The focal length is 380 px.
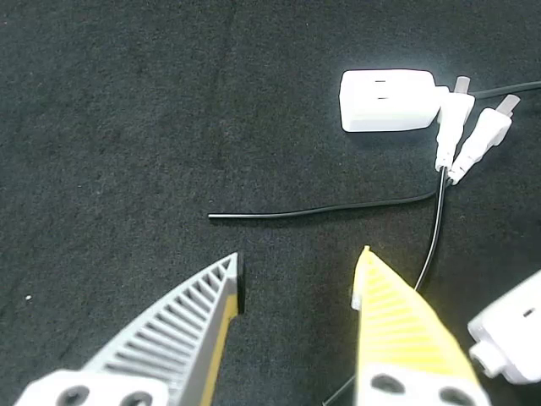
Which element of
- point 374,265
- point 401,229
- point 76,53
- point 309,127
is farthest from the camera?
point 76,53

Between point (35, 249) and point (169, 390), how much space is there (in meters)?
0.161

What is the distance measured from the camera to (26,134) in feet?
0.765

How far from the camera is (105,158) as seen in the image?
22.1 cm

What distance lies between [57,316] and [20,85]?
15.7cm

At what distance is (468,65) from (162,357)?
23.5 centimetres

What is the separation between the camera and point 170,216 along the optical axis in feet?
0.667

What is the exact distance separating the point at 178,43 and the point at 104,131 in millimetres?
78

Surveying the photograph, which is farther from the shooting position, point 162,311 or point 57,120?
point 57,120

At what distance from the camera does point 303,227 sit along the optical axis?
0.195 m

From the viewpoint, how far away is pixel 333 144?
0.702 ft

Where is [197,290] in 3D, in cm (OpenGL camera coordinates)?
(-1.8, -2.6, -10.9)

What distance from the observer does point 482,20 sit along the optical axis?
0.244 meters

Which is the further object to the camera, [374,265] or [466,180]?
[466,180]

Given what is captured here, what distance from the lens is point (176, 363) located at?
0.273ft

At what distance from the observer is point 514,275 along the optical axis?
178mm

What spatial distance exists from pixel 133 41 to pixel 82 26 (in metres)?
0.043

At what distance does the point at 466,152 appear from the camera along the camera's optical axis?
0.639 ft

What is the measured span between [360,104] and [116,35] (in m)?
0.174

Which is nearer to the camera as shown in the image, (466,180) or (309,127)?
(466,180)

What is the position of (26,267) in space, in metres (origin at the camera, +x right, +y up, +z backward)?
(-0.120, -0.035, -0.197)

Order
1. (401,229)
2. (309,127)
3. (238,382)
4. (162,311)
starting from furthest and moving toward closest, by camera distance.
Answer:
(309,127) → (401,229) → (238,382) → (162,311)

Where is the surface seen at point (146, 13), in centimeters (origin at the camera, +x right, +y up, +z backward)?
(-8.1, 13.0, -27.0)
